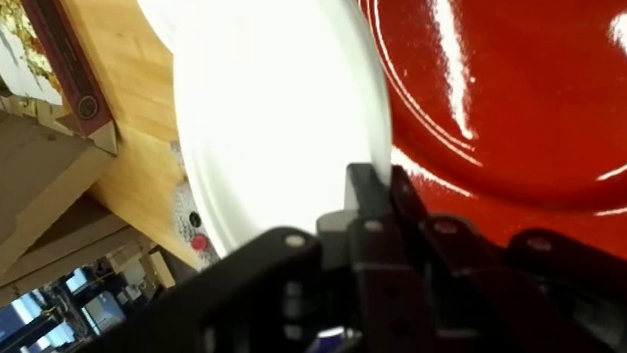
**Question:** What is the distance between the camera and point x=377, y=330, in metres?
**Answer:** 0.089 metres.

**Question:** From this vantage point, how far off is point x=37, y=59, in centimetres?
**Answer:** 69.9 centimetres.

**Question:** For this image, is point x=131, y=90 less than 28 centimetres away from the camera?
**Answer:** Nope.

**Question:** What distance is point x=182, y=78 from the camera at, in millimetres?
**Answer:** 246 millimetres.

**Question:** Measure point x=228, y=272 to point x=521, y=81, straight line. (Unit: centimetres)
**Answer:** 20.8 centimetres.

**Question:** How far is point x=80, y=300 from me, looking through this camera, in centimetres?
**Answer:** 428.8 centimetres.

